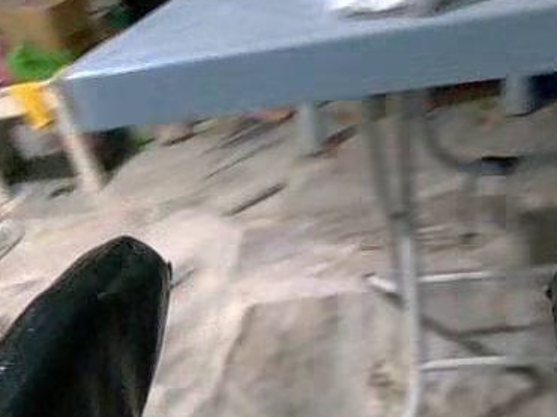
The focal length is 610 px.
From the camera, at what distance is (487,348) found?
1057 millimetres

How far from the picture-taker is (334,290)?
130.8cm

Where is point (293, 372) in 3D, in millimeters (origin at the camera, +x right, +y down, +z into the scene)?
(29, 310, 1132)

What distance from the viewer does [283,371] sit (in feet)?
3.748

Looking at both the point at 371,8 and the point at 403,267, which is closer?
the point at 371,8

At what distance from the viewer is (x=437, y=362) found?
921mm

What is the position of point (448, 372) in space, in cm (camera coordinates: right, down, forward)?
(29.5, 28.6, 103.0)

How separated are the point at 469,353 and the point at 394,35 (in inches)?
32.18

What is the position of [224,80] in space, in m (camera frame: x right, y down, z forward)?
(-0.036, -0.085, 0.423)

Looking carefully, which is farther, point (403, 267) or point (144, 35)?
point (403, 267)

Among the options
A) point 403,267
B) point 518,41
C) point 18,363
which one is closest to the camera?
point 18,363

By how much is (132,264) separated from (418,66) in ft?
1.084

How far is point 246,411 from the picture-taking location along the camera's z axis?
1082 millimetres

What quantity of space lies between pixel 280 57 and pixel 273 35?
2.3cm

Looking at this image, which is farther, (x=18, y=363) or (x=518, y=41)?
(x=518, y=41)

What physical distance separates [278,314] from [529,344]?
50.6 cm

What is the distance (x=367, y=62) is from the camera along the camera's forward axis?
1.290ft

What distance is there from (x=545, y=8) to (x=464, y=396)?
77.2 cm

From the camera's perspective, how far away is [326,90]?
1.340 feet

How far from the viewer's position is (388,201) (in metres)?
0.878

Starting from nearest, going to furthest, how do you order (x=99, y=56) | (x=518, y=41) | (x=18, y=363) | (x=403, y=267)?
(x=18, y=363)
(x=518, y=41)
(x=99, y=56)
(x=403, y=267)

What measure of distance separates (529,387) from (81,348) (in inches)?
40.68

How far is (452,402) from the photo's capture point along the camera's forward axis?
97.9 cm
